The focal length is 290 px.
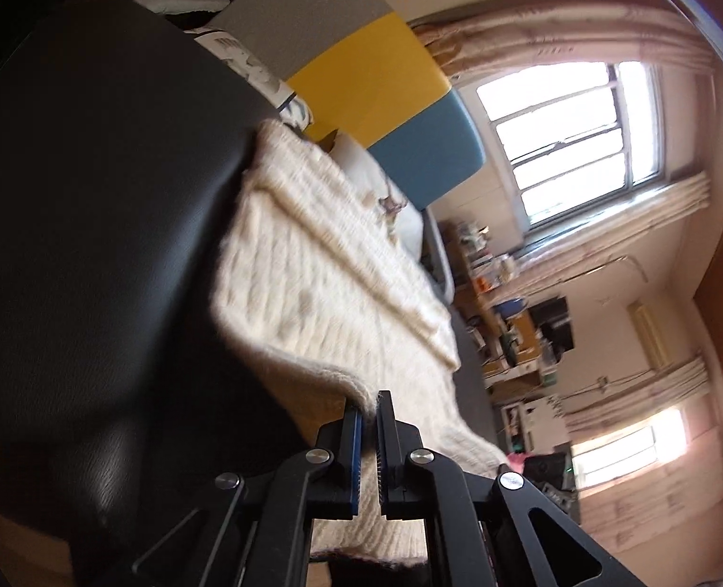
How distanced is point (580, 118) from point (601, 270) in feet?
4.158

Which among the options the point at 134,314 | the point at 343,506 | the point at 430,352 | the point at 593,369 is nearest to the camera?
the point at 343,506

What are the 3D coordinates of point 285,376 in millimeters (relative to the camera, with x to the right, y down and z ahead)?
(-34, 37, 122)

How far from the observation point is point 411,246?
1016 millimetres

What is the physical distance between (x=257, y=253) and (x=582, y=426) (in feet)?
10.814

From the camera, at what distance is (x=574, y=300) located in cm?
206.0

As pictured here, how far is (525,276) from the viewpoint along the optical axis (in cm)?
163.9

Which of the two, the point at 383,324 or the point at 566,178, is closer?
the point at 383,324

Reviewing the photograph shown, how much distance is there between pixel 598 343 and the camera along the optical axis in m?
2.233

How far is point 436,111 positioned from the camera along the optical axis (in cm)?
88.4

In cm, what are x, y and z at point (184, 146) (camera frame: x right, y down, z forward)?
(-16.8, -14.5, 21.5)

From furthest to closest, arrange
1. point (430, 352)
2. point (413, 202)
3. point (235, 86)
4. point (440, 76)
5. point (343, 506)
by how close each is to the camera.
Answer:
point (413, 202) → point (440, 76) → point (430, 352) → point (235, 86) → point (343, 506)

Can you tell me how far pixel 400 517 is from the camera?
0.195ft

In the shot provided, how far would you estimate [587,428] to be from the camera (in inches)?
80.78

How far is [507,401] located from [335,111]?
9.946 ft

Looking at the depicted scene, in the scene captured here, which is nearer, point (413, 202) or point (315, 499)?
point (315, 499)

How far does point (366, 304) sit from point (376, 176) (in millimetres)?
683

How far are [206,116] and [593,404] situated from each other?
346.6 cm

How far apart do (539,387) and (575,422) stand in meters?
0.598

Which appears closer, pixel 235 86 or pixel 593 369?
pixel 235 86

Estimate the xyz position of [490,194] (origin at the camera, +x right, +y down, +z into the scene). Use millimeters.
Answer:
(717, -567, 1454)

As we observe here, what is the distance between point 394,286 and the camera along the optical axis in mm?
401

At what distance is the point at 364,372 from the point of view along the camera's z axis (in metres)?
0.279
